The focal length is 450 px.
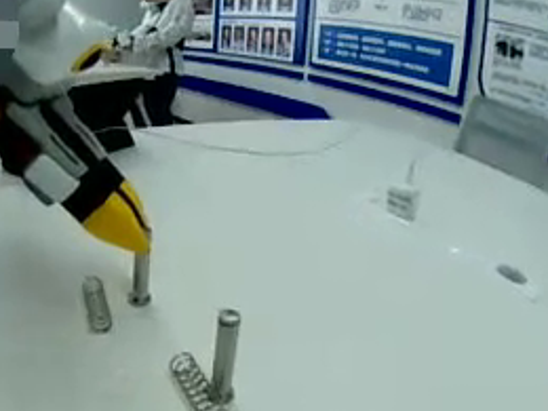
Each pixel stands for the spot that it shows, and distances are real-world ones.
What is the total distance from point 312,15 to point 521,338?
2.913 metres

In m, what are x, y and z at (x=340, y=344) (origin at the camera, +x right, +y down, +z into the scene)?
(0.049, 0.095, 0.298)

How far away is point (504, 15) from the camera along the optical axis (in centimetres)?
185.9

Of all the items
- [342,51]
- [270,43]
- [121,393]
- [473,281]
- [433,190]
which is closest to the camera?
[121,393]

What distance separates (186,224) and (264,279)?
123 mm

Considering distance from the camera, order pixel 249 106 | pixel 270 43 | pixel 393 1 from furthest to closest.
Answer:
pixel 249 106, pixel 270 43, pixel 393 1

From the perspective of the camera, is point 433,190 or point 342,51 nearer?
point 433,190

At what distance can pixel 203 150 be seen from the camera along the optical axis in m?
0.727

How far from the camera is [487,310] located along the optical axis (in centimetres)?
37.0

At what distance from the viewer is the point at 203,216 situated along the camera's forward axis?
1.547 feet

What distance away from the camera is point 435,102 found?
231.1 centimetres

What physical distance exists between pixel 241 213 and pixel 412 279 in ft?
0.654

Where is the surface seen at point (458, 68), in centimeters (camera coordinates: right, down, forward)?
(100.0, -73.9, 214.7)

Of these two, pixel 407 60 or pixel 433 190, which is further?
pixel 407 60

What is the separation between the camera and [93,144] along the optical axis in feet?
0.968

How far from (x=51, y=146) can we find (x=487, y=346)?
0.348 m

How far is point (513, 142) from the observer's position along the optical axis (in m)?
1.779

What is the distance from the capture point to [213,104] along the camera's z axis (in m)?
4.035

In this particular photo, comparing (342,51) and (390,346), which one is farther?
(342,51)

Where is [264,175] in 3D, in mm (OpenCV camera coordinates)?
(-13, -42, 637)

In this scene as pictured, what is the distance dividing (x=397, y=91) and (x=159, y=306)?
245.3 cm

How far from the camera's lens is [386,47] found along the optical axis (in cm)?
248.1

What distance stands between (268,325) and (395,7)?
99.16 inches
